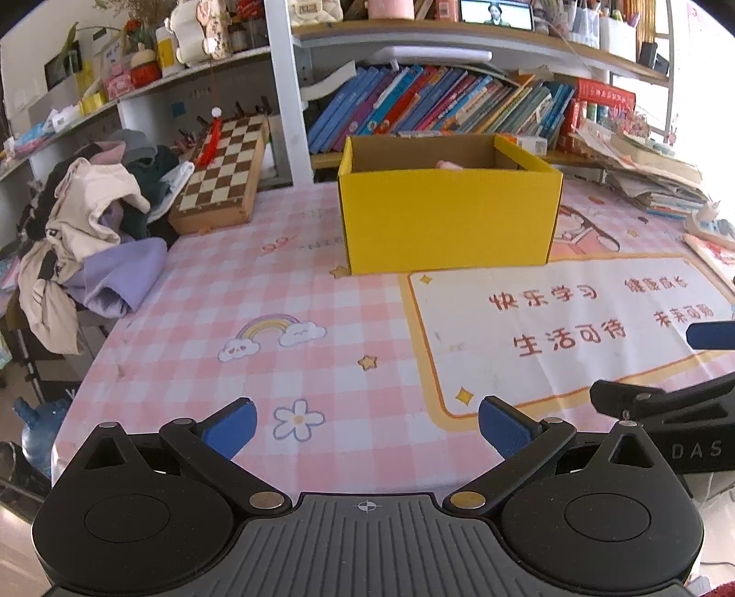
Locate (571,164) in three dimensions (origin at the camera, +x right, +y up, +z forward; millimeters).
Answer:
(463, 349, 630)

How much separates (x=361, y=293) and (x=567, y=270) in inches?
9.77

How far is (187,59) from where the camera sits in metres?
0.409

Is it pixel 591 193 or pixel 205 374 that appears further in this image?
pixel 591 193

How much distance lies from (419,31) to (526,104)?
28.7 centimetres

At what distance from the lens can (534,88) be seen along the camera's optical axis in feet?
1.908

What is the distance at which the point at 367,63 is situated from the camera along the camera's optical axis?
57.3 cm

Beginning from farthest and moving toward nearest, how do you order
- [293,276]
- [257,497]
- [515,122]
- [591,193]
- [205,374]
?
[515,122] > [591,193] > [293,276] > [205,374] > [257,497]

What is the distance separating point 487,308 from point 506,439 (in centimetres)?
22.9

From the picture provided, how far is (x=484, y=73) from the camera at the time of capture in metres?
0.566

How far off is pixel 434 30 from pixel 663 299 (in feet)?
2.059

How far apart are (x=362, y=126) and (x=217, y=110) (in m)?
0.305

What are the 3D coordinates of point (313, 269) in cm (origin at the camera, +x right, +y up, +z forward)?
(-6.6, 5.6, 39.7)

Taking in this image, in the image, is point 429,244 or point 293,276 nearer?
point 429,244

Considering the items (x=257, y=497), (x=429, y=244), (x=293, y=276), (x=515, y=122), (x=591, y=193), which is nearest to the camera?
(x=257, y=497)

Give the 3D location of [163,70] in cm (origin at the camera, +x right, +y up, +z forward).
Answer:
(-43.4, 52.1, 48.6)

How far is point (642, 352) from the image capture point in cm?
25.4

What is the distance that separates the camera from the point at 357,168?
491mm

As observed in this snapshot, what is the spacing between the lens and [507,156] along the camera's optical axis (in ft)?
1.392

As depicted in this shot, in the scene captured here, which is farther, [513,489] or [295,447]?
[295,447]

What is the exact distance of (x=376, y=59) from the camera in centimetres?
52.9

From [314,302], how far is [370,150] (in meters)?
0.274

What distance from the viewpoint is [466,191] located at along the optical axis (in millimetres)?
311
